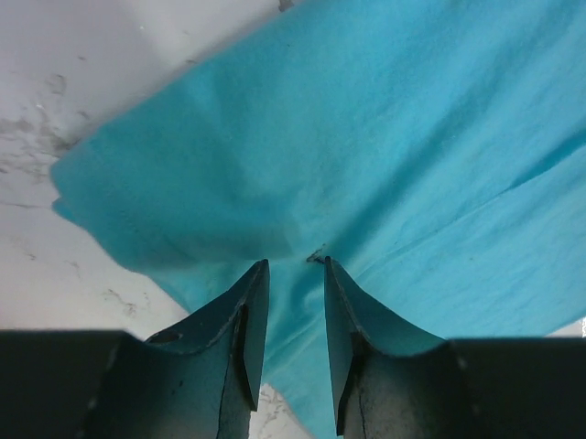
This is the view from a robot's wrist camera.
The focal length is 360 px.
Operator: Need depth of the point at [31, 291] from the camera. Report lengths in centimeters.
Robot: 15.3 cm or so.
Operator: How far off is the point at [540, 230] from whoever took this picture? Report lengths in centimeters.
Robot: Estimated at 21.7 cm.
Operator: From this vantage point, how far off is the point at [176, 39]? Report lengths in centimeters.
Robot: 11.8 cm from the camera.
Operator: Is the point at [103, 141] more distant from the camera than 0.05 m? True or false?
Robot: True.
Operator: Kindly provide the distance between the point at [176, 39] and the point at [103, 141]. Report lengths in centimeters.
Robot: Approximately 4.3 cm.
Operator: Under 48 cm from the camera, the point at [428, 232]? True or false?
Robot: True.
